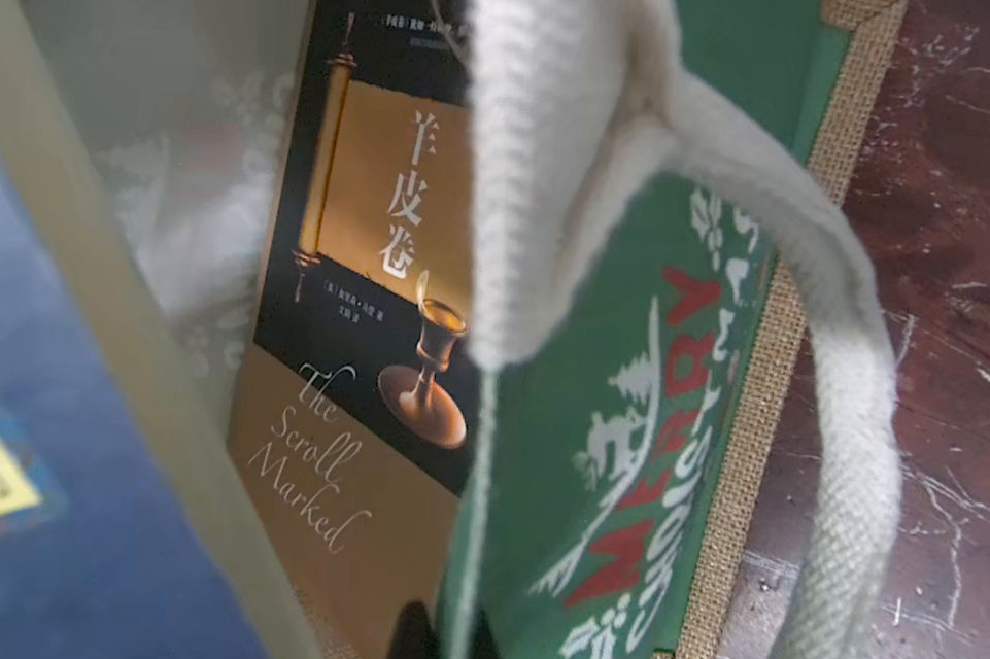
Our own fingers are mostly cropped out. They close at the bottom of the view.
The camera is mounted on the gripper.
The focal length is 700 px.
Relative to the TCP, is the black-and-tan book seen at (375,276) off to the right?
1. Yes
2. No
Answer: 2
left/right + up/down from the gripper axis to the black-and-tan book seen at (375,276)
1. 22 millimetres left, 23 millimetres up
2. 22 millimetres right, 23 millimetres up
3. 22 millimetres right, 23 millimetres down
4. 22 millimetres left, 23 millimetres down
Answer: 4
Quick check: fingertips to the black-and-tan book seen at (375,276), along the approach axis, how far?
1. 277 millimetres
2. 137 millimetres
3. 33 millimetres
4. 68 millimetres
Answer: 2
